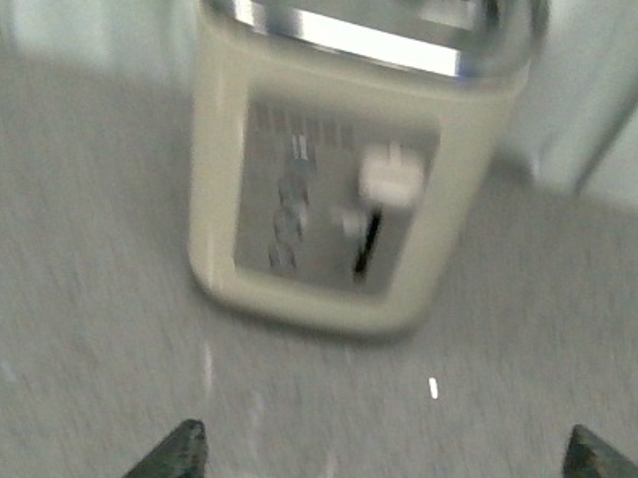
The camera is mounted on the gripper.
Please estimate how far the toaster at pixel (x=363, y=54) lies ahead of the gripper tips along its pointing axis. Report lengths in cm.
About 19.9 centimetres
